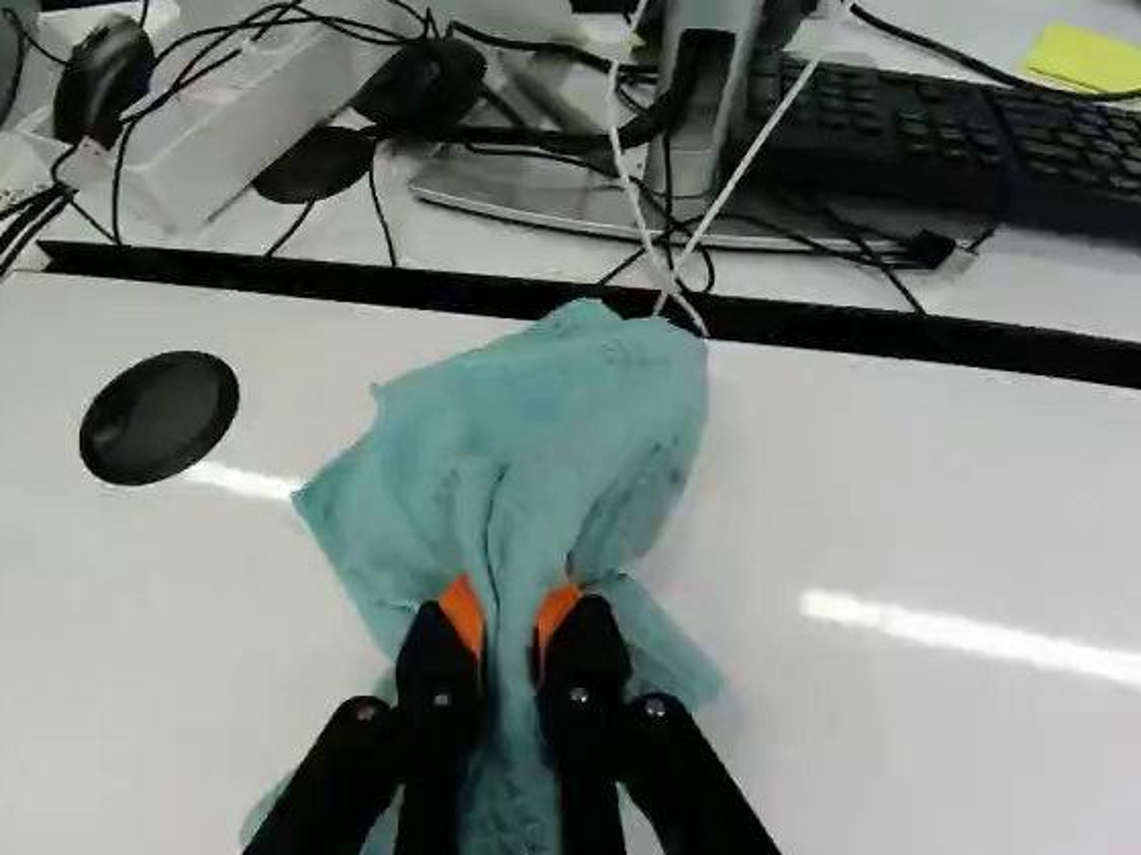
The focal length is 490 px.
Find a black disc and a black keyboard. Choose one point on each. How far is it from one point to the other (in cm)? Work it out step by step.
Black disc: at (164, 413), depth ~ 26.8 cm
Black keyboard: at (1025, 158), depth ~ 25.2 cm
Gap in the image plane ~ 49.2 cm
Depth gap = 26.8 - 25.2 = 1.6 cm
Distance = sqrt(gap in the image plane**2 + depth gap**2) = sqrt(49.2**2 + 1.6**2) = 49.2 cm
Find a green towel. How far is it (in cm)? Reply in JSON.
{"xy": [531, 458], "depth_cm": 15.5}
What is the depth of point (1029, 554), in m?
0.198
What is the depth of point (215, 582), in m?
0.224
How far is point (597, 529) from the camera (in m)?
0.165
